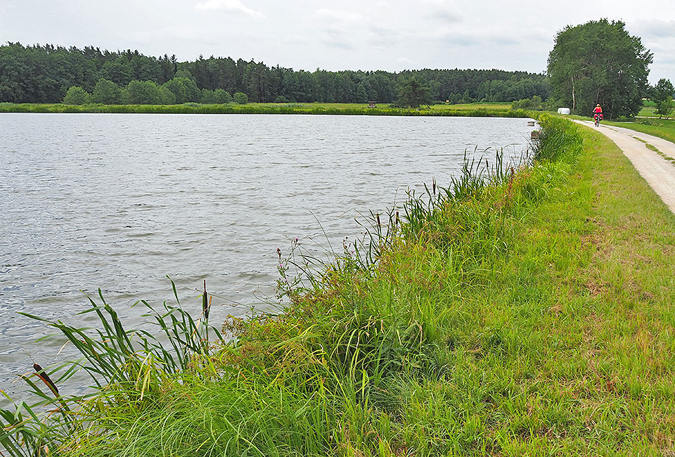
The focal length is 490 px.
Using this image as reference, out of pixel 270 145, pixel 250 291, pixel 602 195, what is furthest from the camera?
pixel 270 145

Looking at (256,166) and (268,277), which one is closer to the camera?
(268,277)

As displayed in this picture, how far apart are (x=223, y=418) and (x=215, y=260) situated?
5.93 meters

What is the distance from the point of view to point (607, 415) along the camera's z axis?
119 inches

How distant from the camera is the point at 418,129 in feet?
168

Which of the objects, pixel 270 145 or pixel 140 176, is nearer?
pixel 140 176

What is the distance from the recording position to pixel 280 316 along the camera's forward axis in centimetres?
441

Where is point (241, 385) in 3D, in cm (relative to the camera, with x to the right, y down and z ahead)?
(-66, 108, 333)

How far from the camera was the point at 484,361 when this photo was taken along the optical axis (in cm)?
369

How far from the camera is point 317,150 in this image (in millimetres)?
28188

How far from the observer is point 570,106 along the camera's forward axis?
65.5m

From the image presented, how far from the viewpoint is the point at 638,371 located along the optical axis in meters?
3.42

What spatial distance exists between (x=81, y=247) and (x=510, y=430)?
29.1 ft

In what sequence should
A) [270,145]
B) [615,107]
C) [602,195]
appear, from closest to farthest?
[602,195], [270,145], [615,107]

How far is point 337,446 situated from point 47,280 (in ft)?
21.7

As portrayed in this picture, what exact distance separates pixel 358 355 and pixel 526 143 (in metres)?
28.6

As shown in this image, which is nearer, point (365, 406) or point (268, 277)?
point (365, 406)

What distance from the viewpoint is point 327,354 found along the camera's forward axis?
3785 millimetres

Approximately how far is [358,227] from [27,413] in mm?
7133

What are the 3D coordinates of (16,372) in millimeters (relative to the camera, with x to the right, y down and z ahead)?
(-3396, 1529, 5152)

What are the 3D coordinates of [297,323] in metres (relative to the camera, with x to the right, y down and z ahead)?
(-0.34, 0.81, 4.16)

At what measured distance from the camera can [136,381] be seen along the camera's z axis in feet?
11.5

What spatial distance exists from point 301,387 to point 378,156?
22.2 meters
